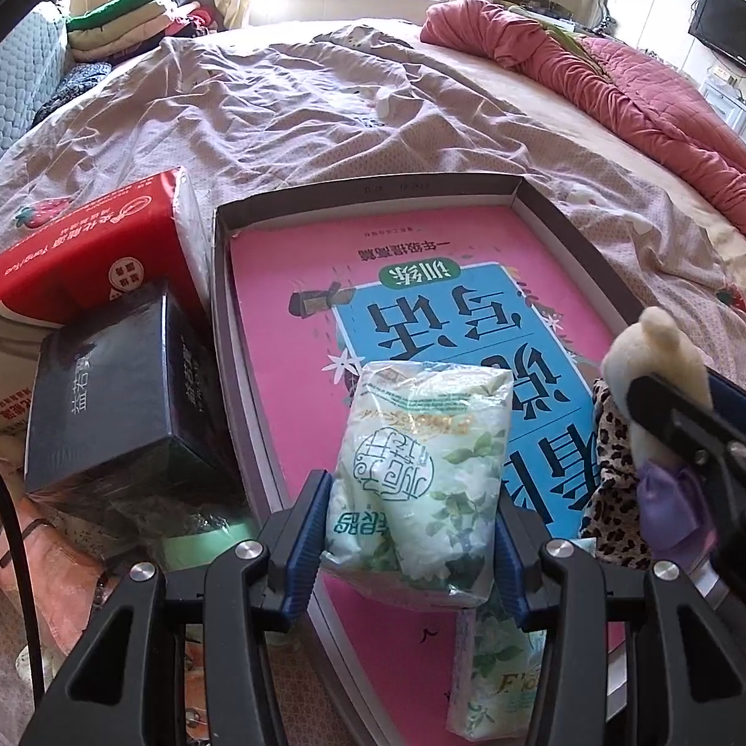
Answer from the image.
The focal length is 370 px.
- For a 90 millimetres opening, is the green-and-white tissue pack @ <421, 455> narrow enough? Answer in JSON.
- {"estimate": true}
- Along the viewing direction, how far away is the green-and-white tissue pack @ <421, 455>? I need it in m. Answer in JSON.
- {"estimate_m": 0.104}
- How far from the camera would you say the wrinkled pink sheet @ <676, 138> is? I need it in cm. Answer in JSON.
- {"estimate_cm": 43.7}
